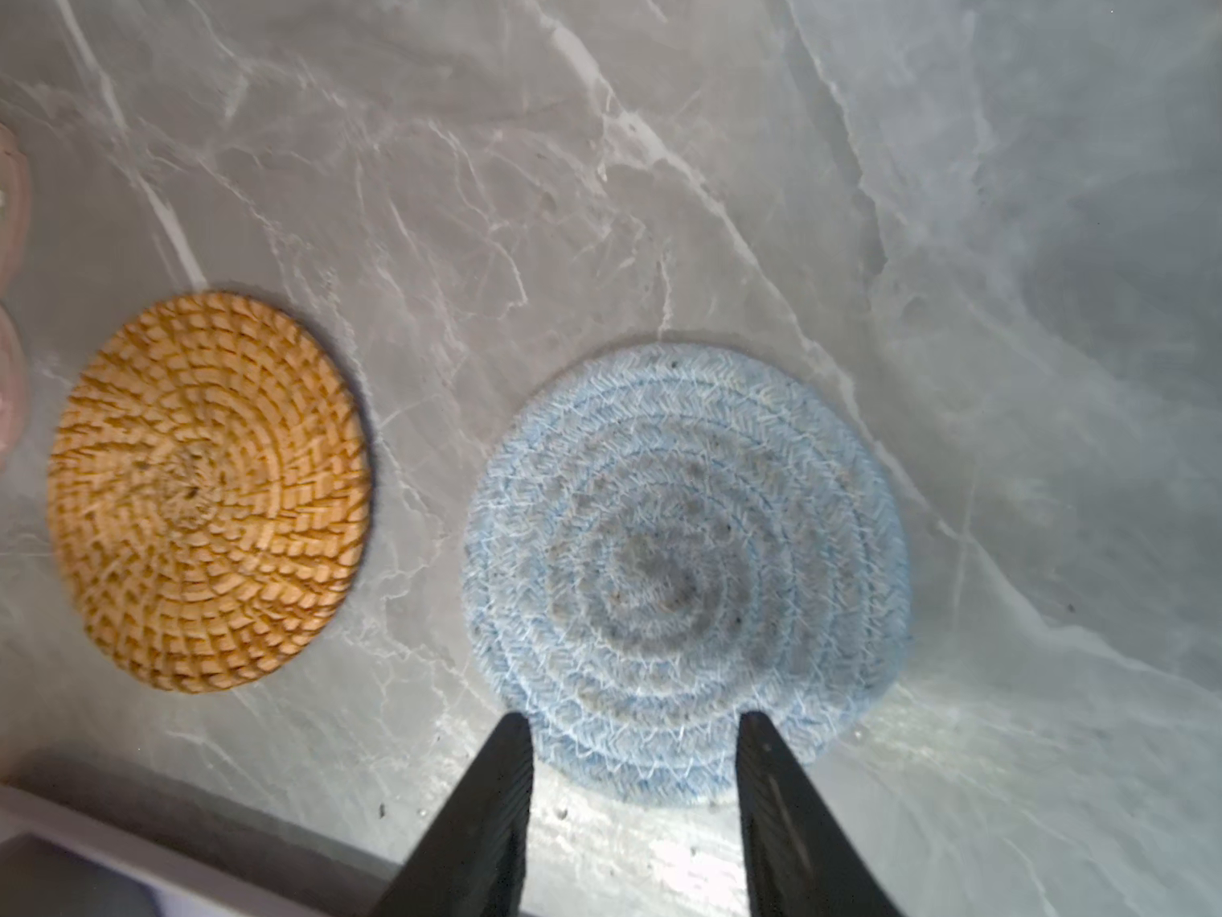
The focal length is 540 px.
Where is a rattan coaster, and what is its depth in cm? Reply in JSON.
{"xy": [209, 463], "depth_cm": 15.9}
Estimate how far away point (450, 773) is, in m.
0.146
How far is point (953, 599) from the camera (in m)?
0.125
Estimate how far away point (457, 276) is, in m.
0.151
